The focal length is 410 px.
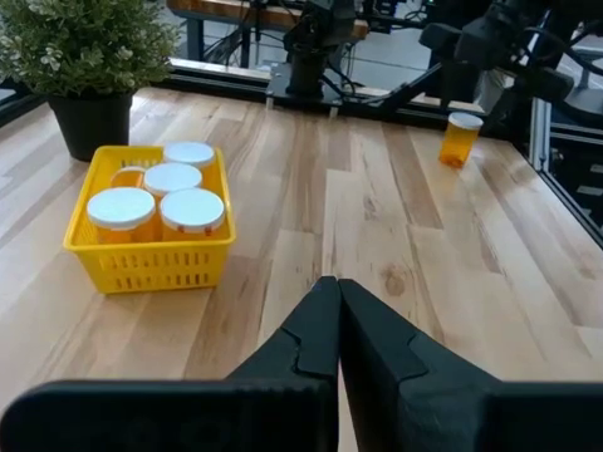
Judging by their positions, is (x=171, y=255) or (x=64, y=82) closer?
(x=171, y=255)

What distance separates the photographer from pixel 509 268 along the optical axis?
0.400m

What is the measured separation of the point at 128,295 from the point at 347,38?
1.684ft

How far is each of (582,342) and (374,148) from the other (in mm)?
359

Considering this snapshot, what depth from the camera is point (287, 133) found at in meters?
0.598

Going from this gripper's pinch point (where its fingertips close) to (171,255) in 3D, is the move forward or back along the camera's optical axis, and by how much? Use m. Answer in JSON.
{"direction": "forward", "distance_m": 0.178}

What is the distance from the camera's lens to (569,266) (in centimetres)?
41.5

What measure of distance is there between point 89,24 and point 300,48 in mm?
349

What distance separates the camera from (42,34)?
0.345 m

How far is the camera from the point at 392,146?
611 millimetres

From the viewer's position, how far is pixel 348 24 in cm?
61.3

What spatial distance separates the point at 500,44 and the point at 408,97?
9.94 inches

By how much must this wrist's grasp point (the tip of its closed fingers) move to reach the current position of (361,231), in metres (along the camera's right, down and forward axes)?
(0.050, -0.014, 0.310)

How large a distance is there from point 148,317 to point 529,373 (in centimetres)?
28.4

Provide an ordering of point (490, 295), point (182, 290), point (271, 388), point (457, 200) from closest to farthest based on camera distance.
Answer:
point (271, 388)
point (182, 290)
point (490, 295)
point (457, 200)

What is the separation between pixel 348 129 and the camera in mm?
641

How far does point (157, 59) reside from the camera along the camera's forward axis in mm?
403

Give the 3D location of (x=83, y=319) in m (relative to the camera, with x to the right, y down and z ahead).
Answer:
(-0.155, 0.067, 0.288)

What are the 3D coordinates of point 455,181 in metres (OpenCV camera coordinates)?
(0.206, -0.060, 0.542)

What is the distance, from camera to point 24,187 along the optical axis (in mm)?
408

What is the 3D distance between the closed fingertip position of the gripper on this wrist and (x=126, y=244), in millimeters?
224

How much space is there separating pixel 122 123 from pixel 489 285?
1.366 feet

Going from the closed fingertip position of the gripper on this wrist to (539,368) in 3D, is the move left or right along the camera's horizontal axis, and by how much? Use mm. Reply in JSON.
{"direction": "right", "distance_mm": 169}

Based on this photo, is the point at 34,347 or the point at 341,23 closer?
the point at 34,347

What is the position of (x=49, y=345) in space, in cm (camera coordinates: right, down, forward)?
(-16.6, 7.9, 26.7)

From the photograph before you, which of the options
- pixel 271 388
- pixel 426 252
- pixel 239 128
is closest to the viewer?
pixel 271 388
